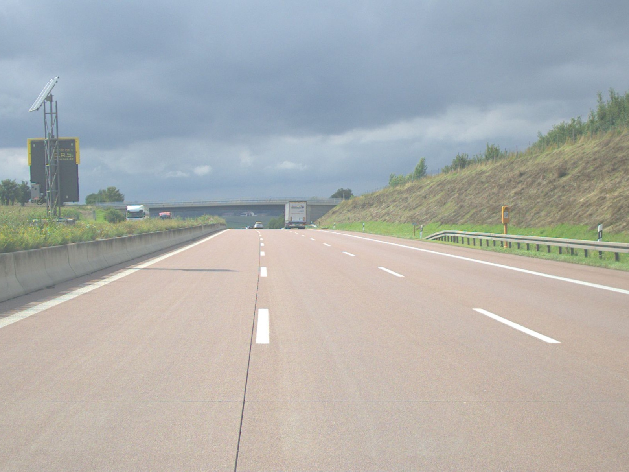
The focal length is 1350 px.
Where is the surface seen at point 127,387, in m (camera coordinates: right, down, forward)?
(-1.63, 1.31, 11.79)

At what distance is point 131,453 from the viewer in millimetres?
8541

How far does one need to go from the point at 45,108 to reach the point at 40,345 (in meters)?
24.8

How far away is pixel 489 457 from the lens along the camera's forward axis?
335 inches

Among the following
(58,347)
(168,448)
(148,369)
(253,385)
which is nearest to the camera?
(168,448)

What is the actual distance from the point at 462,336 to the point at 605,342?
1.82 metres

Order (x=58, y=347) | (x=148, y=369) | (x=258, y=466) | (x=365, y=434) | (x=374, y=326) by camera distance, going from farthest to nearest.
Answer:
1. (x=374, y=326)
2. (x=58, y=347)
3. (x=148, y=369)
4. (x=365, y=434)
5. (x=258, y=466)

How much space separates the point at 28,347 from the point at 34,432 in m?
5.91

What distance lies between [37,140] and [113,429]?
30970mm

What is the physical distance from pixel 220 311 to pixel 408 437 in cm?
1172

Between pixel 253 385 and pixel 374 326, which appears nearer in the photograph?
pixel 253 385

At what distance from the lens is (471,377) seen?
1257cm

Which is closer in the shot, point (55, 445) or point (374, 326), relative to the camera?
point (55, 445)

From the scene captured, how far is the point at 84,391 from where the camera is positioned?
37.5 ft

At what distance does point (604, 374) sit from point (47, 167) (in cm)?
2894

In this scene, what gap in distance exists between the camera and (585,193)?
259 feet

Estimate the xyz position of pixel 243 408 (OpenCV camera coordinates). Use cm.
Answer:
(-56, 134, 1056)

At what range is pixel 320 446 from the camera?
884cm

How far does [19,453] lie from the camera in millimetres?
8518

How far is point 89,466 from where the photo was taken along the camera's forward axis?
26.5 ft

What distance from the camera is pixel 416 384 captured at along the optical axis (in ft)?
39.8

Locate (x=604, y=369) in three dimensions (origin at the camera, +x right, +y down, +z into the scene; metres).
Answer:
(2.88, 1.31, 13.39)

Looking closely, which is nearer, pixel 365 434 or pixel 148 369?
pixel 365 434
